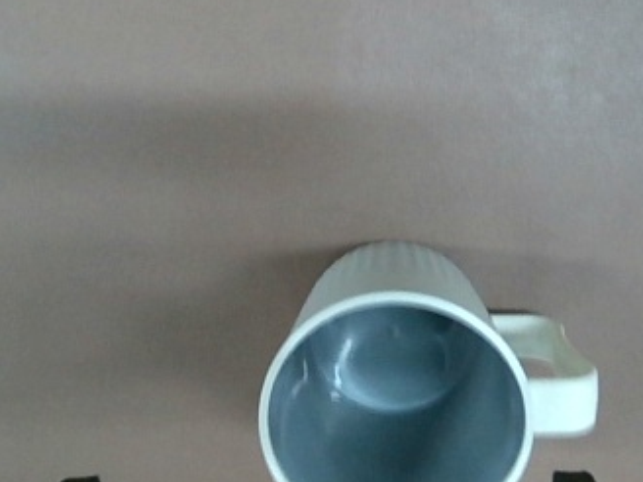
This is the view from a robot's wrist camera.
**How far off is the cup near [393, 414] from the surface at [28, 214]? Roughly is fine.**
7in

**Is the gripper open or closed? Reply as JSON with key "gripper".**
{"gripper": "open"}

**Estimate the distance between the camera and the cup near [393, 414]. Roughly is fine.**
13in

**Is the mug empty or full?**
Empty

**what depth is the surface at [28, 214] at
Roughly is fine.**
13in

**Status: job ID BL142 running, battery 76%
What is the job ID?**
BL142

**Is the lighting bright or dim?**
Fairly dim, with soft shadows

